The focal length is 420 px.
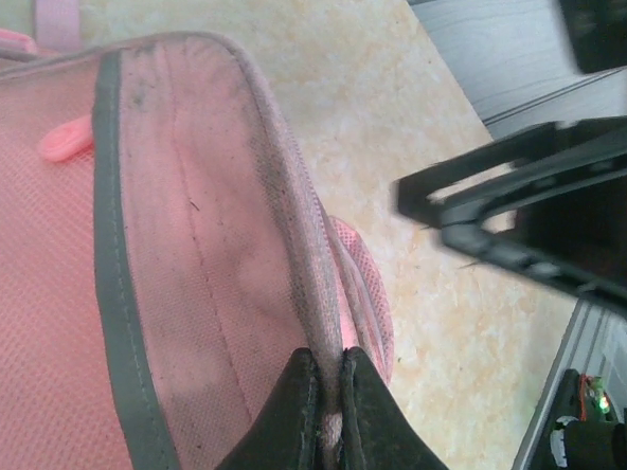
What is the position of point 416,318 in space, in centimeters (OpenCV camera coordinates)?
(10.1, 8.1, 40.3)

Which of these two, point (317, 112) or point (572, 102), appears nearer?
point (317, 112)

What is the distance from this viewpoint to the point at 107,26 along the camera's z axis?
0.312 m

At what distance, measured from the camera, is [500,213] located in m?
0.127

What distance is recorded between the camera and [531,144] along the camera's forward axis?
0.159m

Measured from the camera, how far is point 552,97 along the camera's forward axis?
1.903 ft

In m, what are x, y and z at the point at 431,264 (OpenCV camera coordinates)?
(0.126, 0.031, 0.440)

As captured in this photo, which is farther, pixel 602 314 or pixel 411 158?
pixel 602 314

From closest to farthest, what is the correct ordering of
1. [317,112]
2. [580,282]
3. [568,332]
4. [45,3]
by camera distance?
[580,282] < [45,3] < [317,112] < [568,332]

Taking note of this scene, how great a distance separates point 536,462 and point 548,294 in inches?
8.68

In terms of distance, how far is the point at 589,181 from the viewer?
120 millimetres

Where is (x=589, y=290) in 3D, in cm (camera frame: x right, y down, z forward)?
(8.7, 1.7, 12.8)

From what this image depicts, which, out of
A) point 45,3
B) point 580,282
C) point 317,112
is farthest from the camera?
point 317,112

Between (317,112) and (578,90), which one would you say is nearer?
(317,112)

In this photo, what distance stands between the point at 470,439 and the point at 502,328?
0.138 meters

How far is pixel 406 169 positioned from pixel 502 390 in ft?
0.855

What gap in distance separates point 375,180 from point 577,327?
381mm

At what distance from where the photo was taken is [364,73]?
478mm

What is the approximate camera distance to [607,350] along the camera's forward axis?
1.933ft

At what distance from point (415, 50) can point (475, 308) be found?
13.83 inches

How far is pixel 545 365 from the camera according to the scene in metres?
0.503

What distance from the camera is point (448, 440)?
0.377 meters

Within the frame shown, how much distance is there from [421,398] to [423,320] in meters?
0.073
